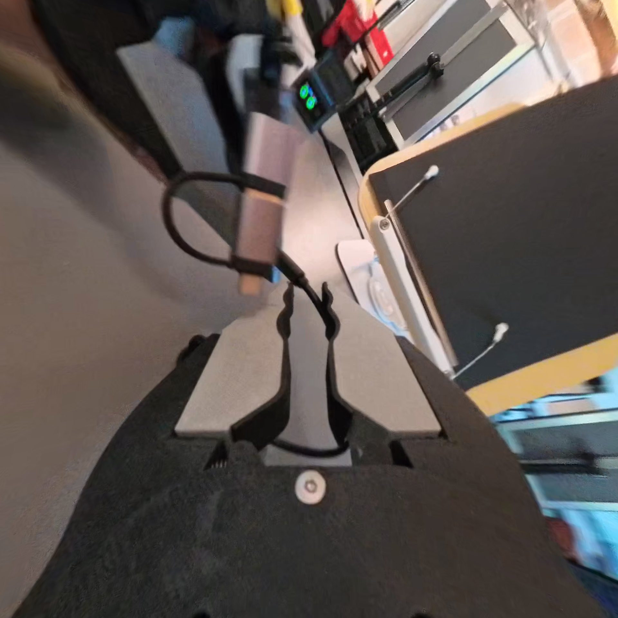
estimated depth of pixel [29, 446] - 11 cm
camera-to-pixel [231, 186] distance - 12 cm
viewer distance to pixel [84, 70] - 8 cm
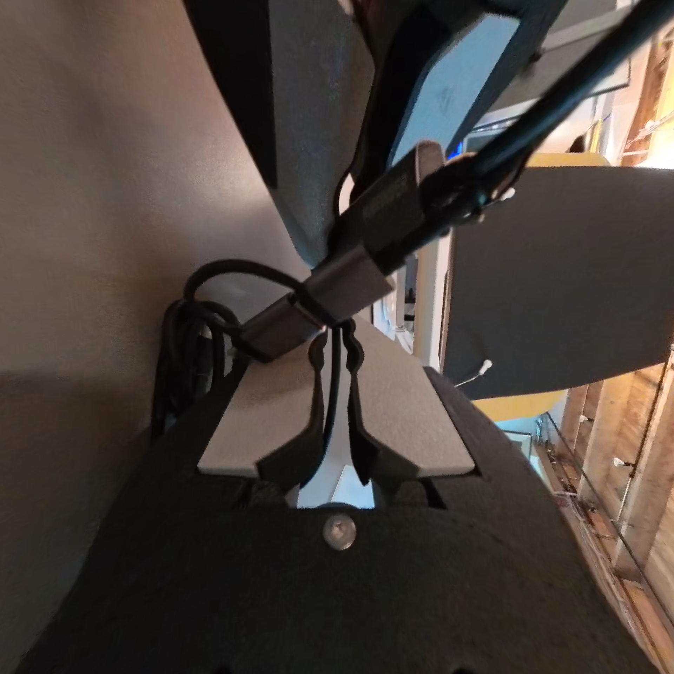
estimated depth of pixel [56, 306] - 8 cm
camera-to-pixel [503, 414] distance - 41 cm
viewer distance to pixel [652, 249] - 38 cm
